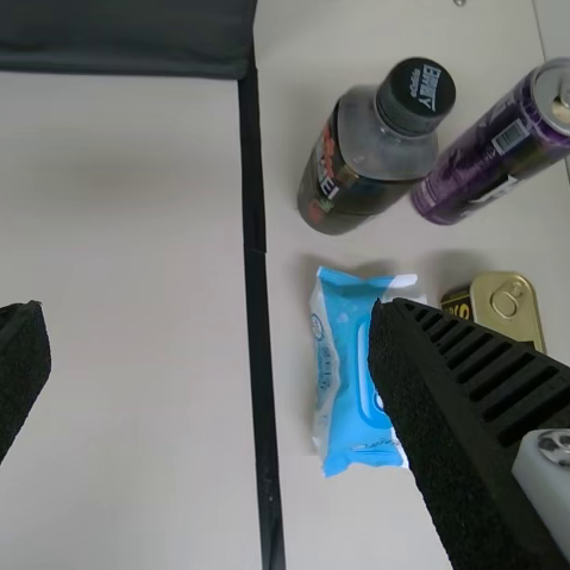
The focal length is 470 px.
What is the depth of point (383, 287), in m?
0.365
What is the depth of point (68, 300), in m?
0.370
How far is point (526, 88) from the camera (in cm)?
28.6
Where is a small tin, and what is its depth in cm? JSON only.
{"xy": [499, 301], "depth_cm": 36.6}
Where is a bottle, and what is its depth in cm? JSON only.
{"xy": [375, 150], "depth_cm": 28.3}
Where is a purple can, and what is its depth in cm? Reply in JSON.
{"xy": [559, 106], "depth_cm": 28.4}
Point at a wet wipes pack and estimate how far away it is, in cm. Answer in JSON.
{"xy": [354, 432], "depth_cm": 32.3}
